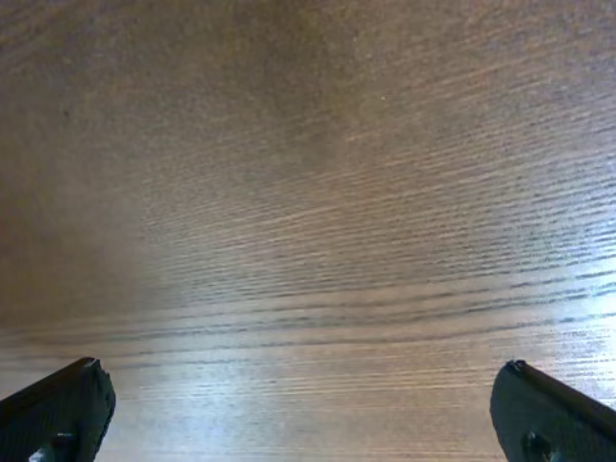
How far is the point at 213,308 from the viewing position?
0.692 feet

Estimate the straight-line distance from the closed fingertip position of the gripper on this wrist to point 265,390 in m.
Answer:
0.140

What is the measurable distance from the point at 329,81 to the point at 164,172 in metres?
0.085

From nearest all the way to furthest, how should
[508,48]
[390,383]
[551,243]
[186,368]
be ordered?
1. [508,48]
2. [551,243]
3. [390,383]
4. [186,368]

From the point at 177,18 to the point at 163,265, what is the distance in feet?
0.371

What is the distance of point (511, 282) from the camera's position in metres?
0.166

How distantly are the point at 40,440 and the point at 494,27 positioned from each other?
16.1cm

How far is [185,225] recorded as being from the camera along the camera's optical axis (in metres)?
0.196

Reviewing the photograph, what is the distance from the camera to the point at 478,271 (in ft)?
0.549

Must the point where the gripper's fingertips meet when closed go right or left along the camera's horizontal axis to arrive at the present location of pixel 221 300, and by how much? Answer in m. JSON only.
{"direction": "left", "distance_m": 0.041}

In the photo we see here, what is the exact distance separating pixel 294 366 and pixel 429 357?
67 mm

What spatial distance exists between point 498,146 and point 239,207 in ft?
0.348

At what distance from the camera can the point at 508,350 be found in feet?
0.583

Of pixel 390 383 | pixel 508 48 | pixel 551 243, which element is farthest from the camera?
pixel 390 383

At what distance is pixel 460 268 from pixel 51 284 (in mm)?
219

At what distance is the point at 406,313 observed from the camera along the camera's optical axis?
0.601ft

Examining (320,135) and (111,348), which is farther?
(111,348)

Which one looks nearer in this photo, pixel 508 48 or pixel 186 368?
pixel 508 48

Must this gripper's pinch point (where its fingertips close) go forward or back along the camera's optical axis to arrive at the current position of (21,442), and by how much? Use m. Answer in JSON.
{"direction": "back", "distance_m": 0.028}

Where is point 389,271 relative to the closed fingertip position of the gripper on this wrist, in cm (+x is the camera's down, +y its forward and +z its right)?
(-1.7, 8.3, 3.6)

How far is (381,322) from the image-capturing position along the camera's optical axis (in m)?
0.188

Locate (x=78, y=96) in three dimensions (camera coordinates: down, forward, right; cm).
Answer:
(-6.0, 18.4, -10.3)

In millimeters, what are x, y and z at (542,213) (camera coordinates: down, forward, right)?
(-6, 153, 85)

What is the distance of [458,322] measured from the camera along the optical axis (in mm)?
178

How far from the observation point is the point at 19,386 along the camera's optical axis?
0.935 feet

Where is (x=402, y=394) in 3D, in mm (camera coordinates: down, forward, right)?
(79, 201, 45)
